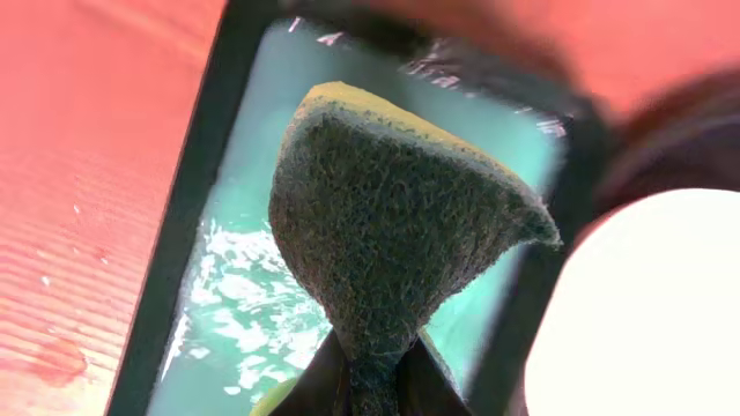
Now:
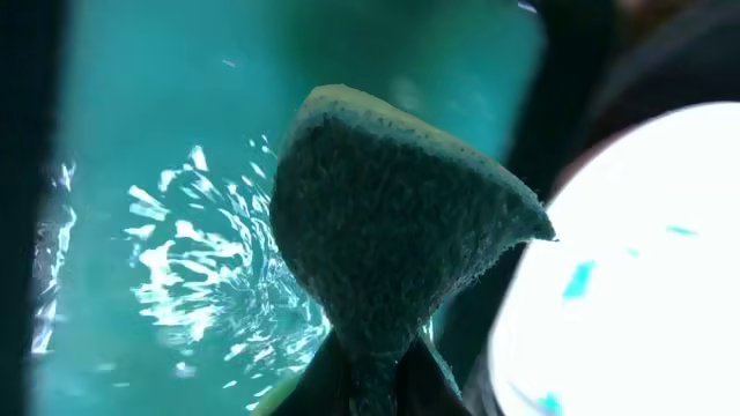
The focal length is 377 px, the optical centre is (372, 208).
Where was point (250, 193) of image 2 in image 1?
hidden
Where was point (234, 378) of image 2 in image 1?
hidden
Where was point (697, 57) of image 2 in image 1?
[672, 158]
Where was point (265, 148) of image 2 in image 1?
hidden
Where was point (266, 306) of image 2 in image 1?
hidden
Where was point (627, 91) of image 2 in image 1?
[621, 182]
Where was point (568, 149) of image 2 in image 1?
[578, 224]
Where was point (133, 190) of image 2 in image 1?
[249, 243]
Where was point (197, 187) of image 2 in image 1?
hidden
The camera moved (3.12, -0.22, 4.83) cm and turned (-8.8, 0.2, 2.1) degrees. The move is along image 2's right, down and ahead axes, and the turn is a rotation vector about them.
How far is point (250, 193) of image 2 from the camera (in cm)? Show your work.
Match in image 1: hidden, so can't triangulate
Estimated depth ≈ 15.7 cm
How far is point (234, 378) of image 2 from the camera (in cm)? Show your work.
Match in image 1: hidden, so can't triangulate
Estimated depth ≈ 18.2 cm
